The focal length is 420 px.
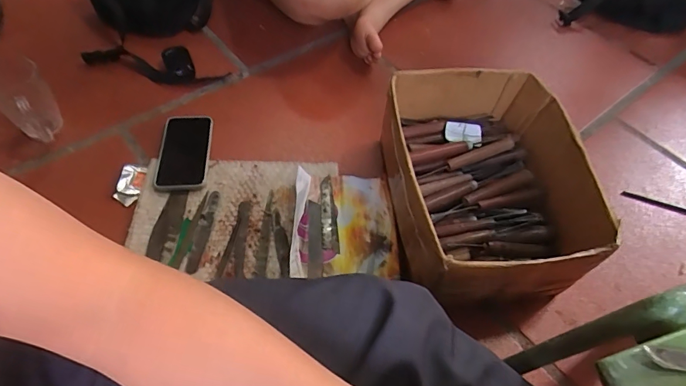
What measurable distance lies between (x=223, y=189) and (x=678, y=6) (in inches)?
40.77

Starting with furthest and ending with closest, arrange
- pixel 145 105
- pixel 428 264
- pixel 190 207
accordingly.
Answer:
pixel 145 105 > pixel 190 207 > pixel 428 264

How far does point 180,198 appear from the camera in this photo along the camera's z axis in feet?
2.14

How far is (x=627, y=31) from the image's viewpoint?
945 millimetres

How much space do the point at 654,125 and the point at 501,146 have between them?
0.38m

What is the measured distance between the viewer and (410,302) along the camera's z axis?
0.34m

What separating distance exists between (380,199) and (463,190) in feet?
0.42

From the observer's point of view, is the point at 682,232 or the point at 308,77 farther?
the point at 308,77

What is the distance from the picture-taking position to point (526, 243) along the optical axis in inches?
23.21

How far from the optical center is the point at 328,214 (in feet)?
2.15

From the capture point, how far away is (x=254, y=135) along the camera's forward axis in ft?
2.45

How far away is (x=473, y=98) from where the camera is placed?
0.68 m

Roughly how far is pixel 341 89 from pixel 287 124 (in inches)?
5.77

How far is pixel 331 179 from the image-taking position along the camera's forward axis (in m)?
0.69

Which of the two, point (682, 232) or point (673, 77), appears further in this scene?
point (673, 77)

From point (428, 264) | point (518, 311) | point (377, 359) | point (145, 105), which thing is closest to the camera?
point (377, 359)

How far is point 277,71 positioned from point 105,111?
12.66 inches

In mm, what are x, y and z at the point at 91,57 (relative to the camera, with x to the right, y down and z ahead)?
(-468, -252, 788)

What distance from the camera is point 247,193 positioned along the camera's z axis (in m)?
0.66

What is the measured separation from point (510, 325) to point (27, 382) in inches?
20.81

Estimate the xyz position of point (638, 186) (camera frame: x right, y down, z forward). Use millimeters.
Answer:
(498, -11, 714)

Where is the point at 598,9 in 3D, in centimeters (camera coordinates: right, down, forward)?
(57.8, -41.6, 95.8)

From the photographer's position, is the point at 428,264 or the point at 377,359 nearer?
the point at 377,359
